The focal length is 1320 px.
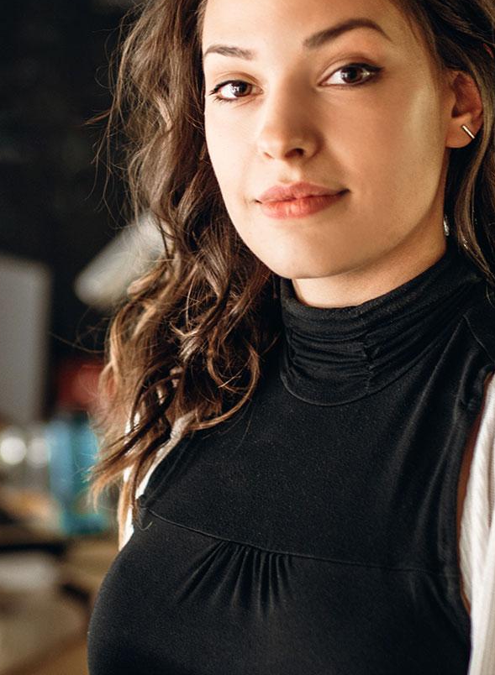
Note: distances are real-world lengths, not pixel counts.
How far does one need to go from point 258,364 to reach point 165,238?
0.20 metres

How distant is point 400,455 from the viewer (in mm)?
931

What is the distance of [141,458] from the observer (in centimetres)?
115

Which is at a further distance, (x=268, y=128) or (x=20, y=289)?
(x=20, y=289)

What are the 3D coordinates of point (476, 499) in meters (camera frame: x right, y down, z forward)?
(0.15, 0.11, 0.87)

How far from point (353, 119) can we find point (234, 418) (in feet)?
0.95

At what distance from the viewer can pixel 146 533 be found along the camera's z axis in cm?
107

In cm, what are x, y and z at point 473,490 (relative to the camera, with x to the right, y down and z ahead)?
(15, 10, 88)

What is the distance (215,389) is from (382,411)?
197 millimetres

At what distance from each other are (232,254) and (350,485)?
321mm

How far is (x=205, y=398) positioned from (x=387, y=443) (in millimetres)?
221

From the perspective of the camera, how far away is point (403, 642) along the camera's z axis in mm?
872

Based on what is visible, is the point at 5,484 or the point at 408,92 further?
the point at 5,484

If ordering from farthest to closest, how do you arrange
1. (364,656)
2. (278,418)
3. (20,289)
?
(20,289) → (278,418) → (364,656)

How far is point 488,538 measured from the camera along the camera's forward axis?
857mm

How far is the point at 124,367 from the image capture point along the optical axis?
1.25m

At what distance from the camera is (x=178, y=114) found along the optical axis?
118 centimetres

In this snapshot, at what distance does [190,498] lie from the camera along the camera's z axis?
1.05 m

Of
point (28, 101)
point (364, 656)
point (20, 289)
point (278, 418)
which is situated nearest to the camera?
point (364, 656)

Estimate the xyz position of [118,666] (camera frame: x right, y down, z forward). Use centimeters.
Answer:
(-10, 26, 103)

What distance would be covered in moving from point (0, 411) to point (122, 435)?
271 centimetres

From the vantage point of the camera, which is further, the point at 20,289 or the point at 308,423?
the point at 20,289

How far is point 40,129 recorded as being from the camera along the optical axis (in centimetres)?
569
